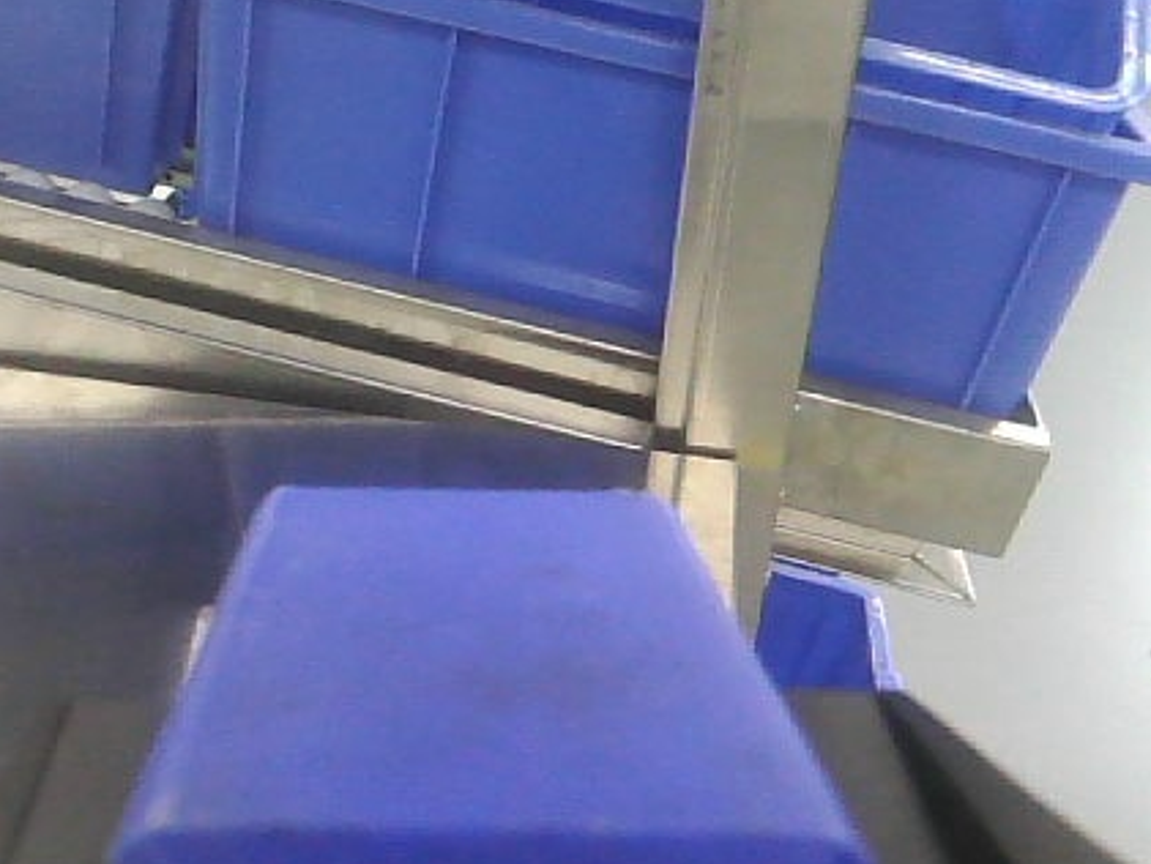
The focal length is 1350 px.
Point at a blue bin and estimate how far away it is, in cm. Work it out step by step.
Pixel: (488, 840)
Edges: (132, 805), (837, 805)
Apparent span = 837 - 132 = 705 px
Real span ≈ 3.9 cm
Depth = focal length × real span / apparent span = 1350 × 3.9 / 705 = 7.5 cm
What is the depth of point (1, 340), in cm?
68.6
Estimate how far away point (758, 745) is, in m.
0.081
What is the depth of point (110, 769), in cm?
9.7
